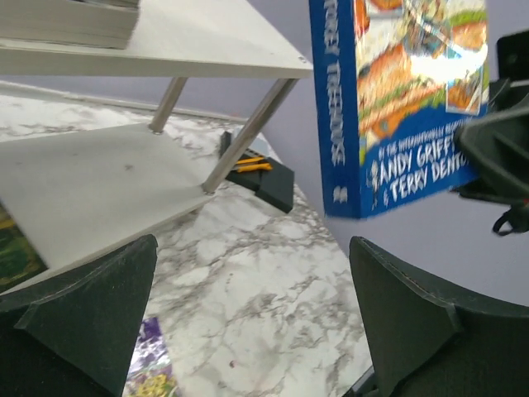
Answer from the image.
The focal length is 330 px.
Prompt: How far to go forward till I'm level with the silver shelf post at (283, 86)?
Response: 33.8 centimetres.

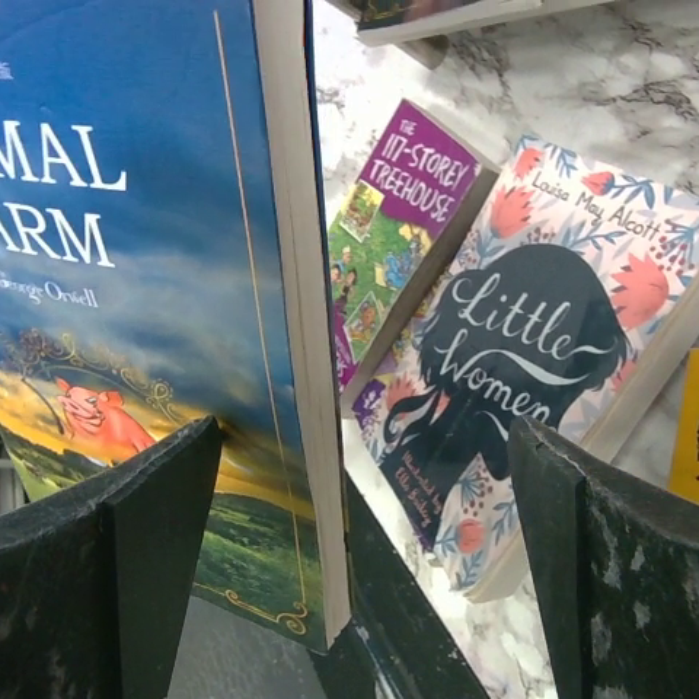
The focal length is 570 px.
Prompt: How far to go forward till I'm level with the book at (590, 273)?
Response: 10.3 centimetres.

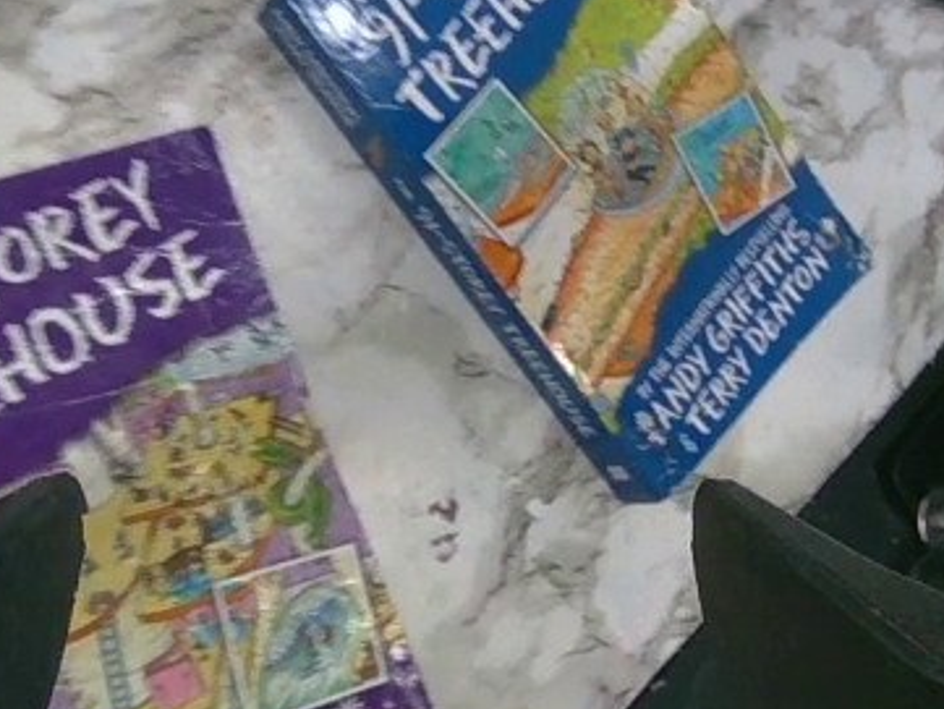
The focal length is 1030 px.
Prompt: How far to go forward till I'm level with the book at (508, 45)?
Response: 20.2 centimetres.

